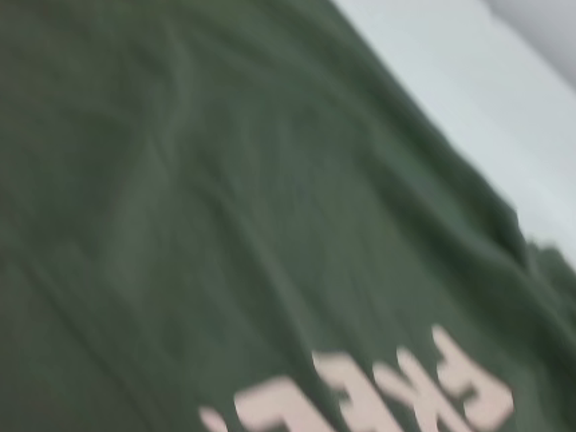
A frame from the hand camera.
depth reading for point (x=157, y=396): 0.248 m
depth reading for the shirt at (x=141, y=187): 0.318 m
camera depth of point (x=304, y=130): 0.431 m
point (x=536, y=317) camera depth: 0.388 m
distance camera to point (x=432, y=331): 0.366 m
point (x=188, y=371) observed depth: 0.264 m
